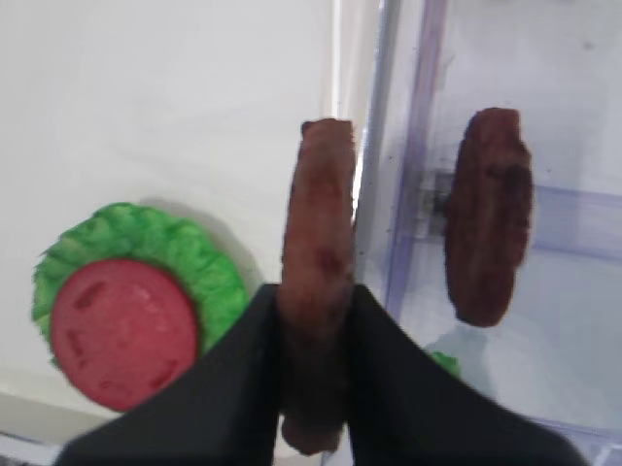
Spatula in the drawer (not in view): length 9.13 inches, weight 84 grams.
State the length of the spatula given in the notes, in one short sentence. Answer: The spatula is 9.13 inches long.
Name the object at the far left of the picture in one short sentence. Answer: It is a red tomato slice on a green, frilly piece that looks like lettuce.
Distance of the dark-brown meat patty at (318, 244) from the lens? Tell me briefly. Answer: Close to 0.098 m.
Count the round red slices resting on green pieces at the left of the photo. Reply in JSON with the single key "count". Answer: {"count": 1}
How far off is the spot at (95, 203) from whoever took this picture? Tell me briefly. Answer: Approximately 0.279 m.
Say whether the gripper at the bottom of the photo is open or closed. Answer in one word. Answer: Closed
